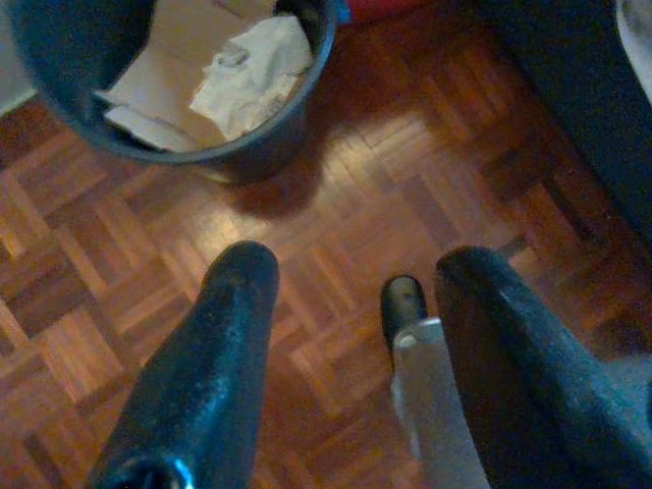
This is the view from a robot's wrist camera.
### Which is closer: pixel 195,95, pixel 297,238?
[A] pixel 195,95
[B] pixel 297,238
[A]

### Pixel 127,99 is it farther from camera than pixel 559,279?
[A] Yes
[B] No
[B]

### Please compute the straight-line distance between pixel 20,473 and pixel 127,99.
[A] 31.8 cm
[B] 57.6 cm
[B]

### For the log: distance between pixel 195,95 and pixel 297,238?
[A] 13.8 cm
[B] 46.1 cm
[C] 25.2 cm
[D] 84.4 cm
[C]

### Which has the larger distance to the camera, pixel 98,87 or pixel 346,226?
[A] pixel 346,226
[B] pixel 98,87
[A]

### Range to pixel 20,473?
[A] 29.5 cm
[B] 61.9 cm
[B]

